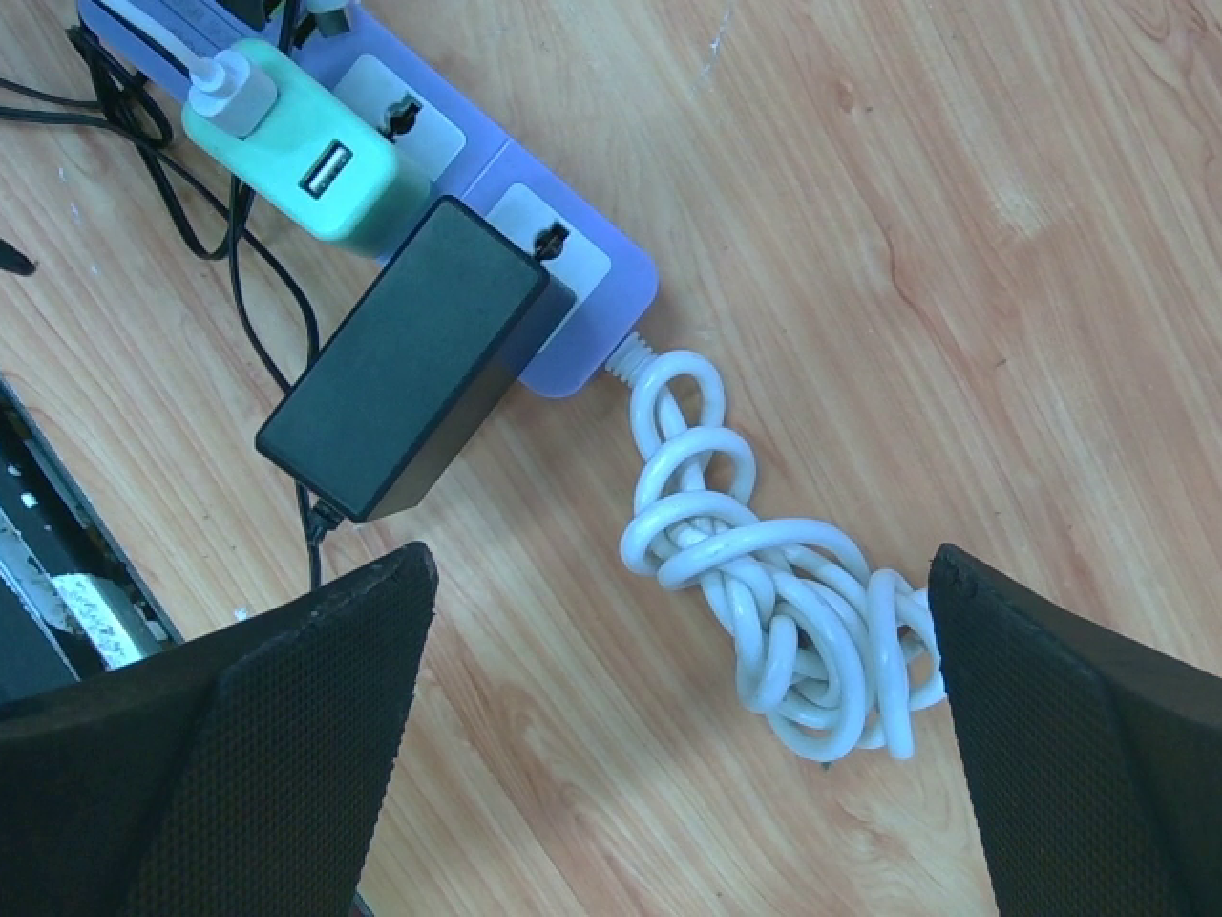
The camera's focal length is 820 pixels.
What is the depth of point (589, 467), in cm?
25.7
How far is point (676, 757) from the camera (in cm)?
26.8
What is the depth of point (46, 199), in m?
0.24
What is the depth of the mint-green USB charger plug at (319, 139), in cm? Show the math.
Physical size ≈ 2.5 cm
Edges: (271, 201), (346, 107)
Size in the image = √((346 − 271)² + (201 − 107)²) = 120 px
Distance from the camera = focal length × physical size ÷ size in the image = 820 × 2.5 ÷ 120 = 17.1 cm
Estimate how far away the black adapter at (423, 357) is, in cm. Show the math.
Physical size ≈ 6.9 cm
Edges: (317, 496), (510, 245)
Size in the image = √((510 − 317)² + (496 − 245)²) = 317 px
Distance from the camera = focal length × physical size ÷ size in the image = 820 × 6.9 ÷ 317 = 17.8 cm
